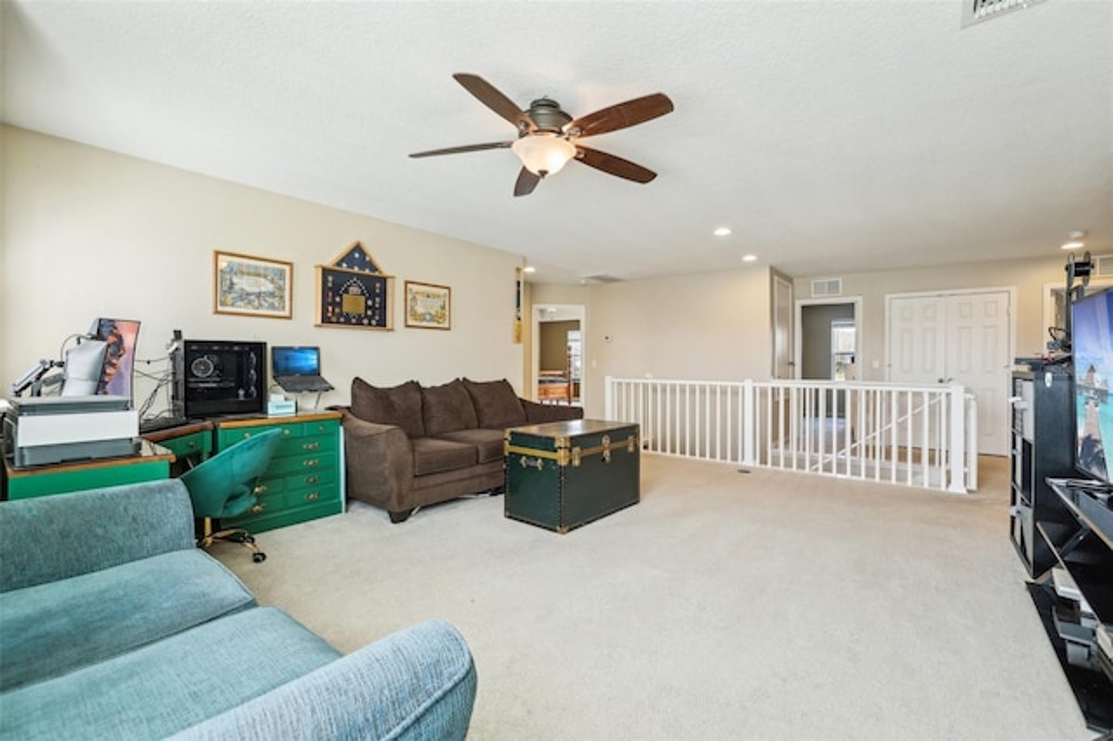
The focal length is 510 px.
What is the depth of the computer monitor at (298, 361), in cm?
396.1
